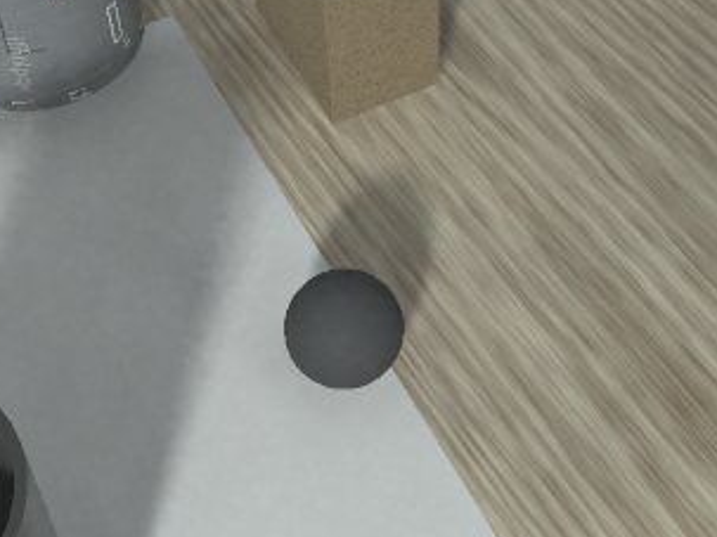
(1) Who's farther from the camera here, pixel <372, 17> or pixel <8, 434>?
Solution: pixel <372, 17>
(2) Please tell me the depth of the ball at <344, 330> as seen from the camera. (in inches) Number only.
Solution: 19.4
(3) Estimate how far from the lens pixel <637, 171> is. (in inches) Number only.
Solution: 22.3
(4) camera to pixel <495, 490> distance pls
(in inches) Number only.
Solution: 19.6
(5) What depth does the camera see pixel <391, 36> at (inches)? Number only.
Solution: 22.1
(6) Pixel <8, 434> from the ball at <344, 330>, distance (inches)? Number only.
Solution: 5.2
